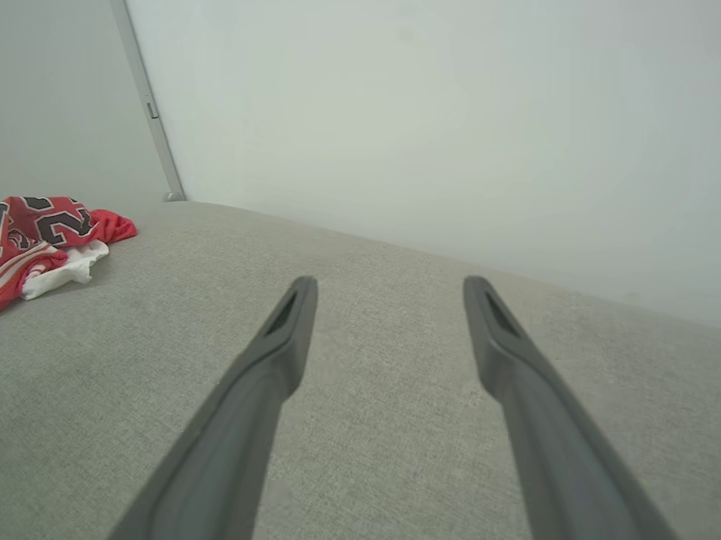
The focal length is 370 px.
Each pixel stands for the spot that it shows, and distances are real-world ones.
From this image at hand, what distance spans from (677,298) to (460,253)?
1.091 feet

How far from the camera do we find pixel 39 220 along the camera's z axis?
1.449 ft

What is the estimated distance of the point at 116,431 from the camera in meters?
0.266

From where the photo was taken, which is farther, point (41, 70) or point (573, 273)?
point (41, 70)

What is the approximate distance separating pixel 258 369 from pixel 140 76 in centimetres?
104.4

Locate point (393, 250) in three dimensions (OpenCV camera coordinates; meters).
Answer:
(0.043, -0.027, 0.491)

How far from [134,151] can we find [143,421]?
84.4 centimetres

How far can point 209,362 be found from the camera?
12.29 inches

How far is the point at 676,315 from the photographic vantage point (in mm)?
511

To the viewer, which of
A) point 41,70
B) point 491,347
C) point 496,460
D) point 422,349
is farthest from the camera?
point 41,70

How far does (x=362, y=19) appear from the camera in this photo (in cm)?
56.2

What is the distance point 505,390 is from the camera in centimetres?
7.8

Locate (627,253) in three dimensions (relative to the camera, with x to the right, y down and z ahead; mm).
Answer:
(392, -25, 510)

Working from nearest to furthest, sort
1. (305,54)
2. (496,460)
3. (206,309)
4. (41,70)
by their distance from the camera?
(496,460) → (206,309) → (305,54) → (41,70)

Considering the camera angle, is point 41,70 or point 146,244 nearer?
point 146,244

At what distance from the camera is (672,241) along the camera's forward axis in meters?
0.472

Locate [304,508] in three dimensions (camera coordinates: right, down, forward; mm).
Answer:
(-33, 139, 215)

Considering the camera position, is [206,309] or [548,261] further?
[548,261]

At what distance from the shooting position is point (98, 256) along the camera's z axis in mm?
475

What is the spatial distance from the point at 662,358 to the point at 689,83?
1.105ft

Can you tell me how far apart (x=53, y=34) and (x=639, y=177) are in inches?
41.82

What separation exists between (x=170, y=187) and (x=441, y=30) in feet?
2.646

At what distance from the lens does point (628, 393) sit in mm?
268
